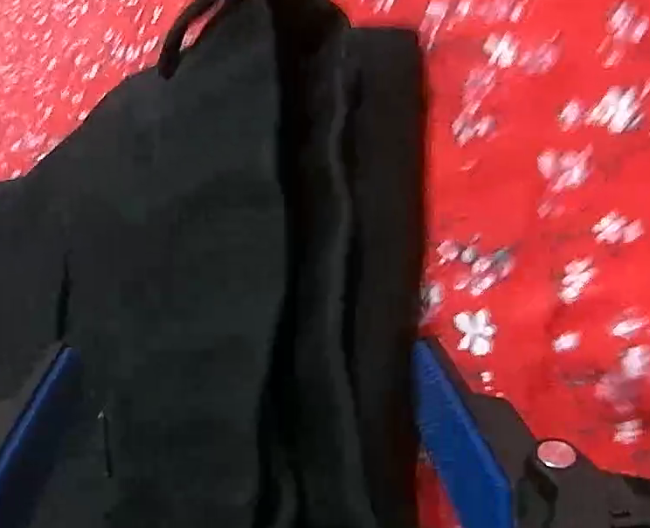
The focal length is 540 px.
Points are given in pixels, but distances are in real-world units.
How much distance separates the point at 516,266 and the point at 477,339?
18mm

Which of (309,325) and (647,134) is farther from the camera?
(309,325)

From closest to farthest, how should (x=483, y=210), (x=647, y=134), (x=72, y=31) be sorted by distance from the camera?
(x=647, y=134)
(x=483, y=210)
(x=72, y=31)

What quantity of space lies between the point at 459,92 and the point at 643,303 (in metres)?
0.072

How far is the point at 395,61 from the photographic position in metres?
0.145

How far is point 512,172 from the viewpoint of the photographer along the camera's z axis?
12.2cm

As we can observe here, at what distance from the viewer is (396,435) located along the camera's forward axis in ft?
0.399

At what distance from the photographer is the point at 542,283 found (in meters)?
0.112

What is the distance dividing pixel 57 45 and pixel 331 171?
0.345 metres

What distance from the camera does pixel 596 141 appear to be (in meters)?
0.109

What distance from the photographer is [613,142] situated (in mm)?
107

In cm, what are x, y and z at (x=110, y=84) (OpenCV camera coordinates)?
(-11.9, -10.0, 27.2)

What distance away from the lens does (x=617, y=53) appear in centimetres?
10.9

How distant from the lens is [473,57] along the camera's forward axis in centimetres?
13.4

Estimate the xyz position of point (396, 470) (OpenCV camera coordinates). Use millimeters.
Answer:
(18, 49, 120)

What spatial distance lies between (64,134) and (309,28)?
231 mm

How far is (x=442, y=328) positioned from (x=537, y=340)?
24 mm

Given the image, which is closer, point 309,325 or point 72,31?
point 309,325

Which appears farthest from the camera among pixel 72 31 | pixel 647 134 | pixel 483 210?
pixel 72 31

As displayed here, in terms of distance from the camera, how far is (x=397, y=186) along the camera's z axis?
13.8cm

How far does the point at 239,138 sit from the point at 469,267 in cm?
6.3

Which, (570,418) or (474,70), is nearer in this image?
(570,418)

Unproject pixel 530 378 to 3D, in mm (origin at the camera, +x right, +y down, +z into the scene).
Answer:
(45, 25, 108)
